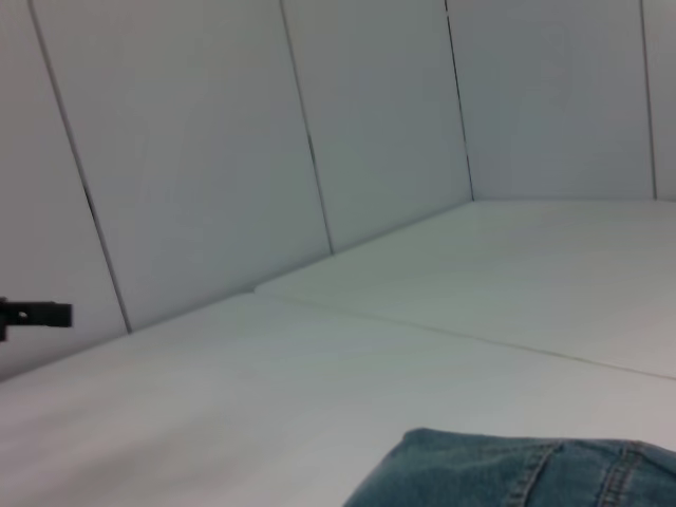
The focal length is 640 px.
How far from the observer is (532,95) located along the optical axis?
1.216 m

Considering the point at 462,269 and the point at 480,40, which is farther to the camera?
the point at 480,40

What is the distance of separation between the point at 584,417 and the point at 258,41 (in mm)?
803

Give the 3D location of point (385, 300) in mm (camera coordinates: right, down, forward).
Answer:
(55, 62, 867)

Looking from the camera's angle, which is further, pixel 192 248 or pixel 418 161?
pixel 418 161

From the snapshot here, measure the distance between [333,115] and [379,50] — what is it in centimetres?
17.0

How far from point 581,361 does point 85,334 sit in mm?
674

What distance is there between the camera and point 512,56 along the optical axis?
1224mm

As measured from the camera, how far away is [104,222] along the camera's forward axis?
0.919 meters

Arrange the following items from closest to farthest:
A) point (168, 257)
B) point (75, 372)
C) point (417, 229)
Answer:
point (75, 372) → point (168, 257) → point (417, 229)

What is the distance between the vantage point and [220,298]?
1.041 meters

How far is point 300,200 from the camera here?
112.6 centimetres

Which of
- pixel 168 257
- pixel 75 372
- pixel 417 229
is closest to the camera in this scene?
pixel 75 372

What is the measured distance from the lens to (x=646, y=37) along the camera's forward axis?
1.033m

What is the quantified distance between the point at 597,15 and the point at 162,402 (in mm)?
925

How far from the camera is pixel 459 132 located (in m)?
1.356

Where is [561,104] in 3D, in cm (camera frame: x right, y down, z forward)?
(39.7, -27.6, 117.8)

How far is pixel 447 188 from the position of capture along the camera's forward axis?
1349 millimetres

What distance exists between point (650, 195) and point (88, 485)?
0.970m

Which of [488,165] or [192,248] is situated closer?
[192,248]

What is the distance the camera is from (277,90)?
3.548 ft

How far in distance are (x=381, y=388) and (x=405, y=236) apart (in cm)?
62.8

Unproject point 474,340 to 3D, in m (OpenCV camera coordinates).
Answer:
(0.138, 0.091, 0.678)
